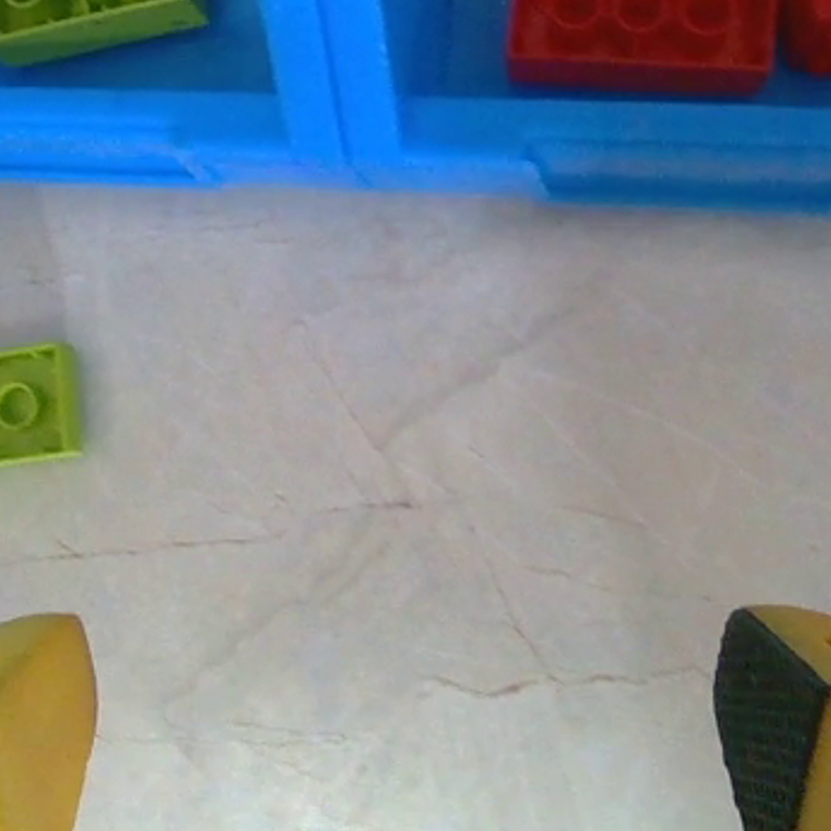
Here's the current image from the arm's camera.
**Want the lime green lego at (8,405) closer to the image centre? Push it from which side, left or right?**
Left

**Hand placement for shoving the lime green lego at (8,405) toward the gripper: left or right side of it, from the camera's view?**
Left

